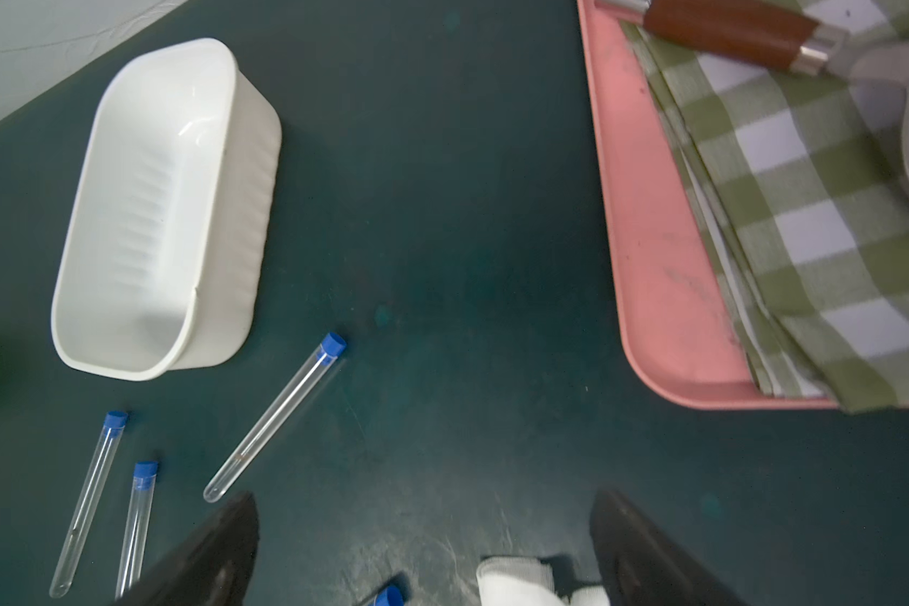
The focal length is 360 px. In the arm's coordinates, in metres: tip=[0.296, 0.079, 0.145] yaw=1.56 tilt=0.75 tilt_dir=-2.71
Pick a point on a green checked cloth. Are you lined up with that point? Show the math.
Green checked cloth: pixel (787, 185)
Where the gripper would land if lowered vertically: (506, 440)
Error right in the image ≈ 0.147 m
Error up in the image ≈ 0.124 m
Image right, in the arm's axes = (cos(yaw), sin(yaw)) = (cos(1.56), sin(1.56)) = (0.011, 1.000)
Image up, in the arm's axes = (-sin(yaw), cos(yaw)) = (-1.000, 0.011)
Move = error right × image right + error up × image up = 0.147 × (0.011, 1.000) + 0.124 × (-1.000, 0.011) = (-0.122, 0.148) m
New position = tip + move = (0.296, 0.079) + (-0.122, 0.148) = (0.174, 0.227) m
Distance to move = √((-0.122)² + 0.148²) = 0.192 m
Lined up (within 0.02 m)? 0.192 ≥ 0.02, so no
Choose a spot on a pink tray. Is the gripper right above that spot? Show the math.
Pink tray: pixel (663, 242)
Where the gripper would land if lowered vertically: (506, 440)
Error right in the image ≈ 0.091 m
Error up in the image ≈ 0.104 m
Image right, in the arm's axes = (cos(yaw), sin(yaw)) = (cos(1.56), sin(1.56)) = (0.011, 1.000)
Image up, in the arm's axes = (-sin(yaw), cos(yaw)) = (-1.000, 0.011)
Move = error right × image right + error up × image up = 0.091 × (0.011, 1.000) + 0.104 × (-1.000, 0.011) = (-0.103, 0.092) m
New position = tip + move = (0.296, 0.079) + (-0.103, 0.092) = (0.193, 0.171) m
Distance to move = √((-0.103)² + 0.092²) = 0.138 m
Lined up (within 0.02 m)? 0.138 ≥ 0.02, so no
